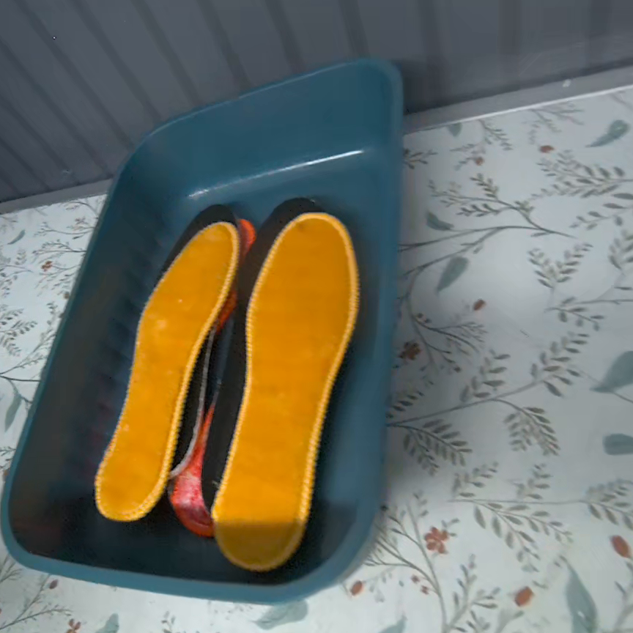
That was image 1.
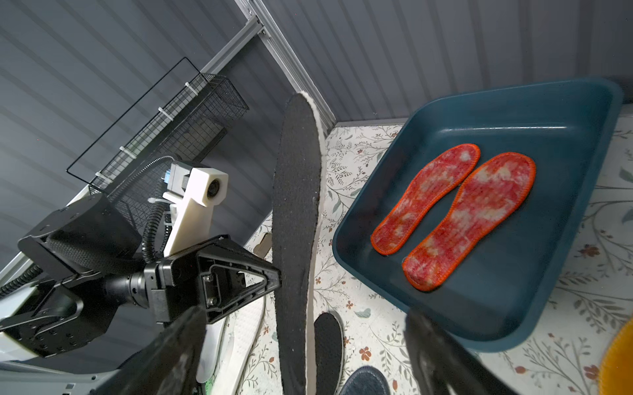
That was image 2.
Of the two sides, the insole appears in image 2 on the right.
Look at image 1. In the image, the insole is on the left.
